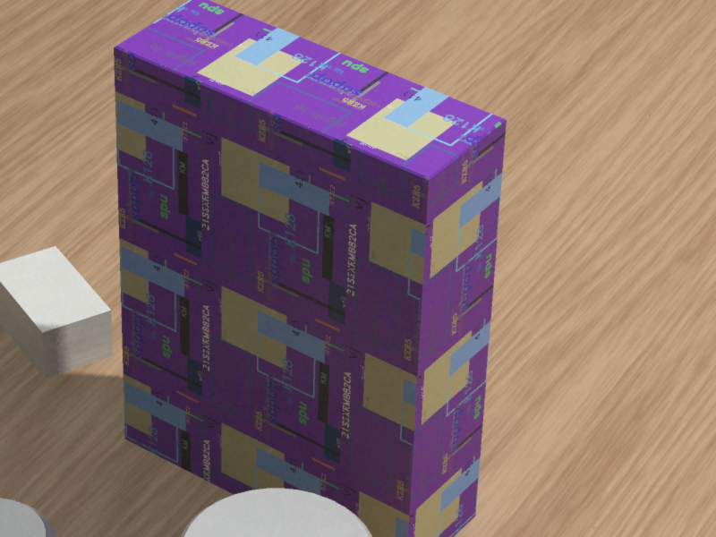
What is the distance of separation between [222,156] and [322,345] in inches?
3.69

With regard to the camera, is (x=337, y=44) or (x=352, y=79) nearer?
(x=352, y=79)

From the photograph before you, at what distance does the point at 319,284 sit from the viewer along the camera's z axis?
1.09 meters

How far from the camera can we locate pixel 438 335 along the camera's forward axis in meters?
1.08

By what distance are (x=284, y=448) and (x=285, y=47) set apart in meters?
0.19

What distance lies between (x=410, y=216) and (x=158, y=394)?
20.9cm

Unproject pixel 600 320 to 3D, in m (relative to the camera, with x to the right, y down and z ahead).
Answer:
(0.125, 0.027, 1.316)

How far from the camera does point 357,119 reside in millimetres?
1055

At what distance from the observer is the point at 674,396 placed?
4.158 ft

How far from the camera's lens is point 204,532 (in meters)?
0.96

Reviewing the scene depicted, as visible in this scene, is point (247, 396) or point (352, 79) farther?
point (247, 396)

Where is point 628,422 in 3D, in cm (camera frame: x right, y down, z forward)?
(13.3, 7.6, 124.9)

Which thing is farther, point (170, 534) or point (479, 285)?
point (170, 534)

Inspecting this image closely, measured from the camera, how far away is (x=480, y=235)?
1.08 meters

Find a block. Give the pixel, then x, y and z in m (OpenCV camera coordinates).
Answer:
[53, 312], at (-0.151, 0.022, 1.259)

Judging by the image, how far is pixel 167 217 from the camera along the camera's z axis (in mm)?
1129

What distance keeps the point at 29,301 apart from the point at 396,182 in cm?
29.8

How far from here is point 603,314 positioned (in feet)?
4.33
